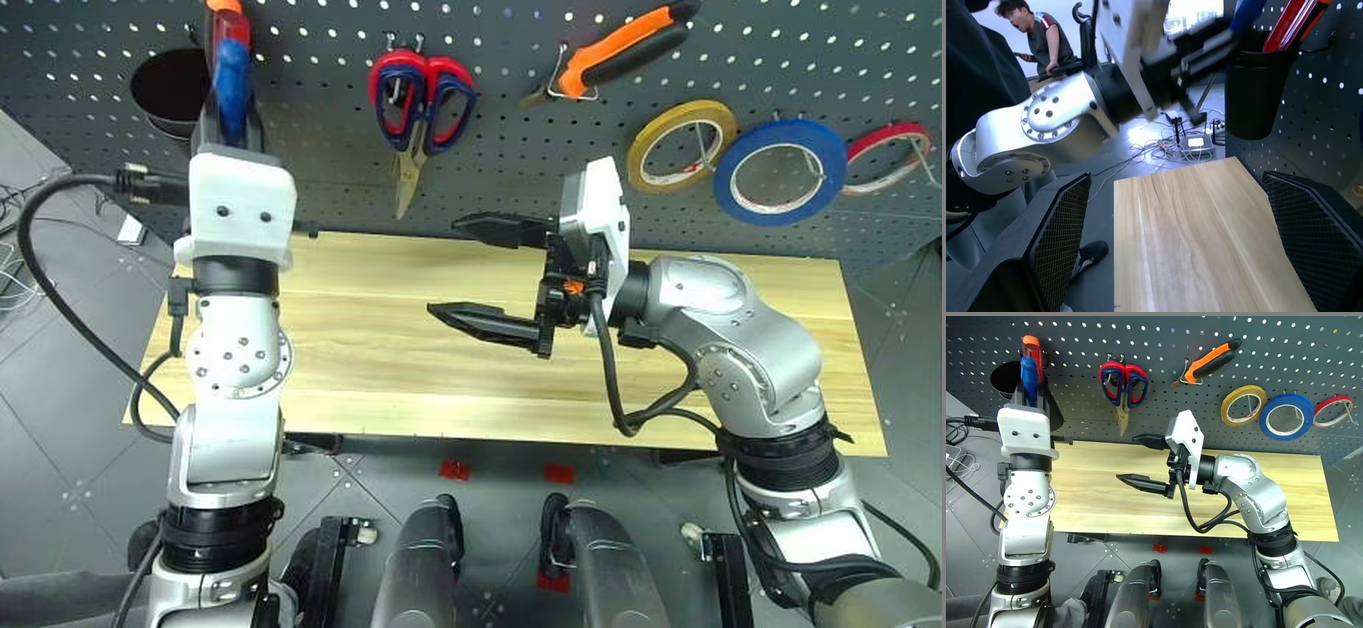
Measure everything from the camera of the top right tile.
**Question:** How far back from the lens is the spot at pixel [1273, 201]? Report lengths in centimeters.
**Answer:** around 9.8 centimeters

**Question:** What distance is the spot at pixel [970, 195] from the camera at? Report lengths in centimeters.
**Answer:** around 22.4 centimeters

**Question:** Estimate the camera's range to the spot at pixel [1121, 185]. Report lengths in centimeters.
**Answer:** around 56.1 centimeters

